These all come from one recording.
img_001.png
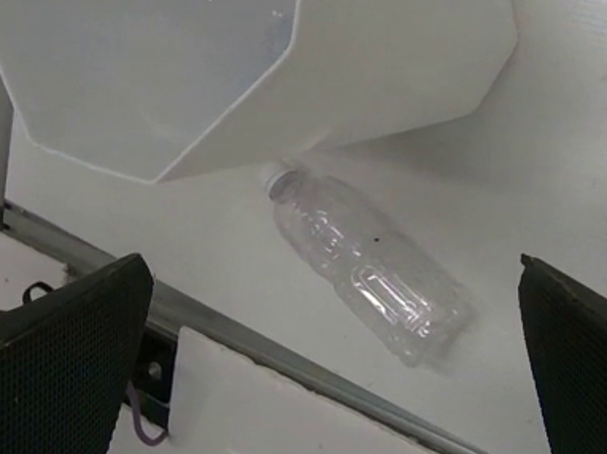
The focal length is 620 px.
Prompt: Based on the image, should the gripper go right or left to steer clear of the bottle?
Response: left

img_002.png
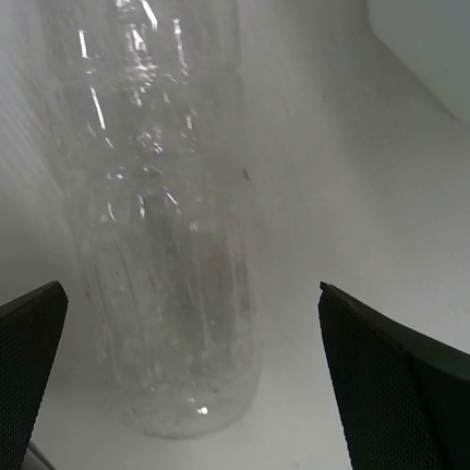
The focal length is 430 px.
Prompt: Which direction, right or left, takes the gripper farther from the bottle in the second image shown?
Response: right

